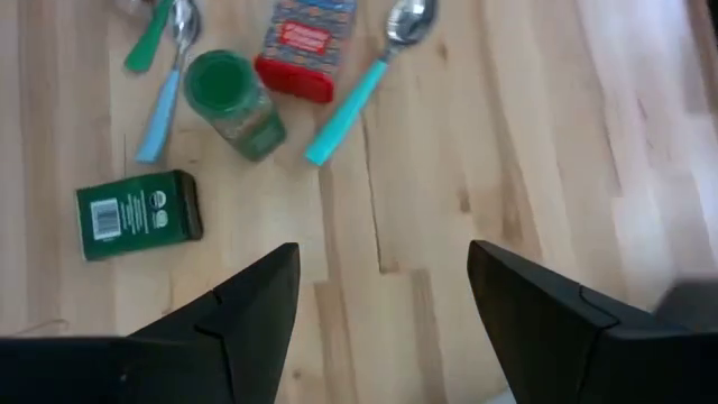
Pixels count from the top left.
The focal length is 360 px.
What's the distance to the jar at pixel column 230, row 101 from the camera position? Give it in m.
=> 0.217
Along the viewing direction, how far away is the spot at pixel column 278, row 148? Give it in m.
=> 0.324
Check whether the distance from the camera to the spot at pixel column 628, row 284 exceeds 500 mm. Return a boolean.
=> false
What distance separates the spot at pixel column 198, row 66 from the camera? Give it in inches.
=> 8.6
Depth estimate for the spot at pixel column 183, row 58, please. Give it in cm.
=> 32.9
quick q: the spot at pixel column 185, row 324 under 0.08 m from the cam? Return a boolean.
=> true
